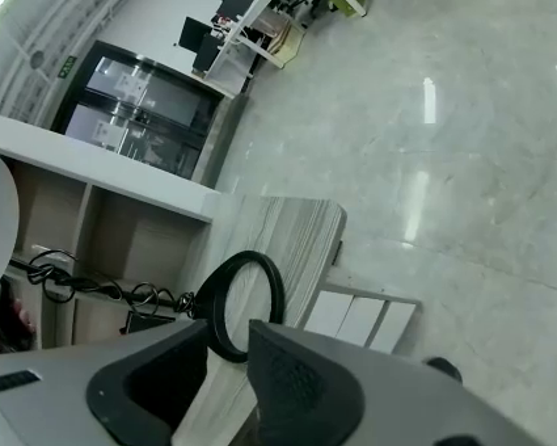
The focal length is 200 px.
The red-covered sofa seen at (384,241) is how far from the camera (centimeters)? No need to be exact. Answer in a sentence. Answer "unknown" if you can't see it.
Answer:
unknown
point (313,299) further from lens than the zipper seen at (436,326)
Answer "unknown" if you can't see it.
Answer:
unknown
